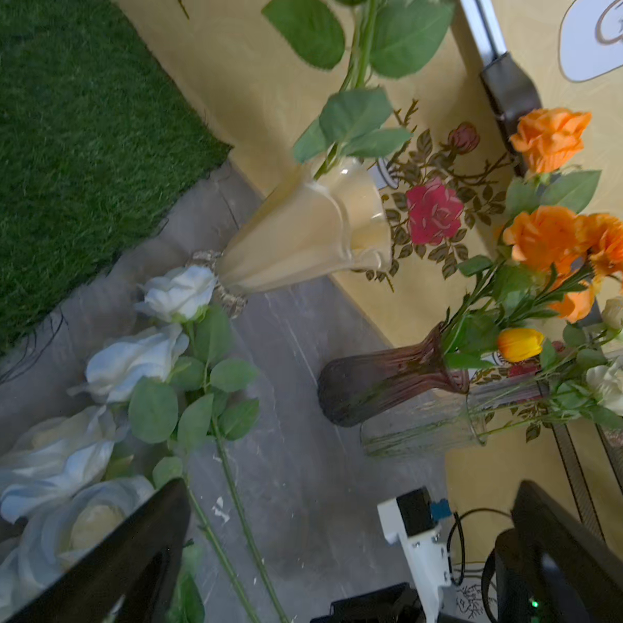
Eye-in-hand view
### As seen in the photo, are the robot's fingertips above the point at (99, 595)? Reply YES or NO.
YES.

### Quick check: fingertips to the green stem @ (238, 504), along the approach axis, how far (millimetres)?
The green stem @ (238, 504) is 179 mm ahead.

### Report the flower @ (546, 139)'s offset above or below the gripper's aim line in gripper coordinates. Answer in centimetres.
The TCP, moving up or down in the gripper's own frame to center on the flower @ (546, 139), needs to go 6.8 cm up.

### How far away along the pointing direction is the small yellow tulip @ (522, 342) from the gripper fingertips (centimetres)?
Approximately 24.6 cm.

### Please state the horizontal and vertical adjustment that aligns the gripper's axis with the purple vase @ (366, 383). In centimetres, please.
The in-plane displacement from the gripper axis to the purple vase @ (366, 383) amounts to 3.0 cm to the right and 24.7 cm down.

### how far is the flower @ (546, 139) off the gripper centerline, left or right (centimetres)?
Probably 18.9 cm to the right.

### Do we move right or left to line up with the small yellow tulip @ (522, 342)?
Right, no doubt.

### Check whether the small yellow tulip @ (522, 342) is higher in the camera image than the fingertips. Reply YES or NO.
YES.

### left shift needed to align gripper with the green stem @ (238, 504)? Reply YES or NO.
YES

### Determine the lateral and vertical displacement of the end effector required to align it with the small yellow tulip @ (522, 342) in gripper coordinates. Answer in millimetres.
Shift 185 mm to the right and 112 mm down.

